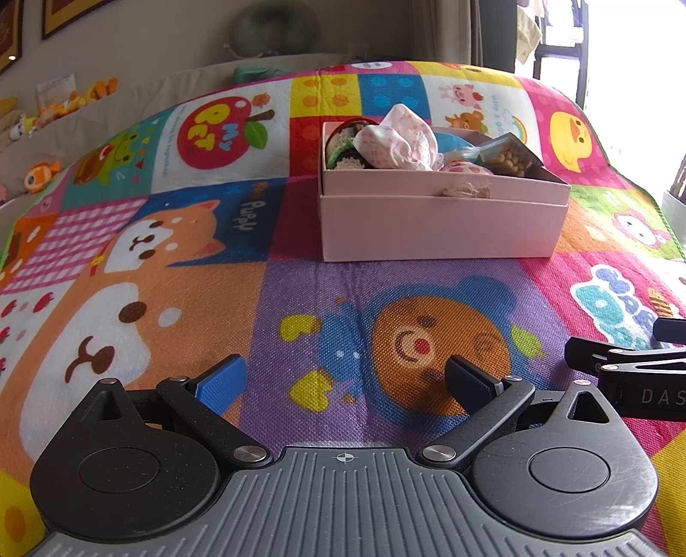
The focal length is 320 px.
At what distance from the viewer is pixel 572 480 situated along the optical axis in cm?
4.3

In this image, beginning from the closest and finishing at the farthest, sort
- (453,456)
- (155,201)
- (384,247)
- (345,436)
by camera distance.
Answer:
1. (453,456)
2. (345,436)
3. (384,247)
4. (155,201)

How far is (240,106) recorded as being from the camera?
15.50 inches

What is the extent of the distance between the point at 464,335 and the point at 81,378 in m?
0.231

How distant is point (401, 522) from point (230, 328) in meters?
0.155

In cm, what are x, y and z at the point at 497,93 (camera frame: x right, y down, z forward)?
(25.0, -31.0, 41.1)

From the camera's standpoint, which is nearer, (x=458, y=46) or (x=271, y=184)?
(x=271, y=184)

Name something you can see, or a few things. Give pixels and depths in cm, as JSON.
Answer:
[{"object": "pink-and-white cloth", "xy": [396, 142], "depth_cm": 21.0}, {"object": "blue packet", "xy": [454, 144], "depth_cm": 26.0}, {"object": "pink cardboard box", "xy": [442, 227], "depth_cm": 21.5}, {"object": "colourful play mat", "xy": [300, 300], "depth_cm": 19.7}]

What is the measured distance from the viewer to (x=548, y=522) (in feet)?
0.113

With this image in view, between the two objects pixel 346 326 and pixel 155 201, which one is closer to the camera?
pixel 346 326

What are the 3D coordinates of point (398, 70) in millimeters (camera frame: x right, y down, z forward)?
(87, -341, 424)

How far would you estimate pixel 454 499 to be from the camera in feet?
0.153

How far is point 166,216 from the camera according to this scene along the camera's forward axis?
310mm

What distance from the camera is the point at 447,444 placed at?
6.5 centimetres

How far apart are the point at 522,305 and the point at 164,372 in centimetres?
22.4

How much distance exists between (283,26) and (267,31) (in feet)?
0.190

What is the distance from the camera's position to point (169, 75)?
0.826 meters

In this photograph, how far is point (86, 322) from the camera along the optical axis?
17.7 centimetres
